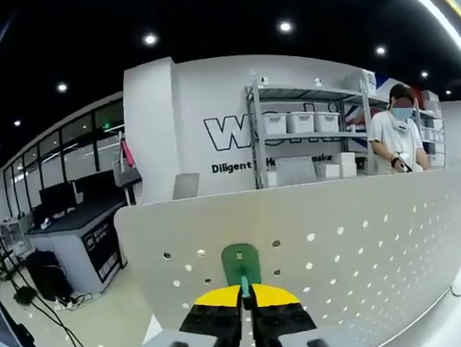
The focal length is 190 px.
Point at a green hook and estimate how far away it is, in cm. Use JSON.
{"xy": [241, 262], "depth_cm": 12.3}
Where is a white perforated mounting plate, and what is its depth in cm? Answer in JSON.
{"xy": [353, 237], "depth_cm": 12.9}
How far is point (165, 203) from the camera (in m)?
0.111
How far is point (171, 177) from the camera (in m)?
2.188
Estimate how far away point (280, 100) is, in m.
2.303
